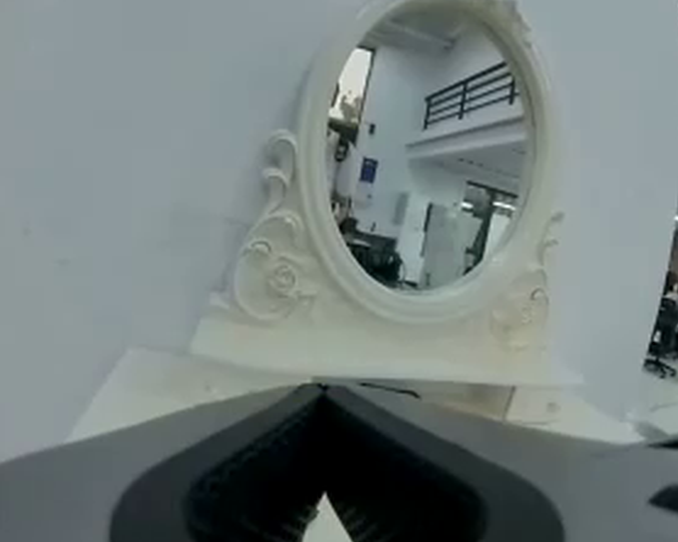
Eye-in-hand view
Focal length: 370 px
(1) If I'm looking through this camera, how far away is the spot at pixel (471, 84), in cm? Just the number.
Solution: 67.7
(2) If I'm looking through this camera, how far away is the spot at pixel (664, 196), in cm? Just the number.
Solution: 87.6
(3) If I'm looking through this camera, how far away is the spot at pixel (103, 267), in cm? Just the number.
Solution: 58.6
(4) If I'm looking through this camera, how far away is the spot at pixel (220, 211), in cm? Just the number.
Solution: 61.2
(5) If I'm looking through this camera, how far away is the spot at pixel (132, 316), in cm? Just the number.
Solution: 61.5
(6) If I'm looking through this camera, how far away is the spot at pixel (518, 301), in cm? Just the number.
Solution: 75.0
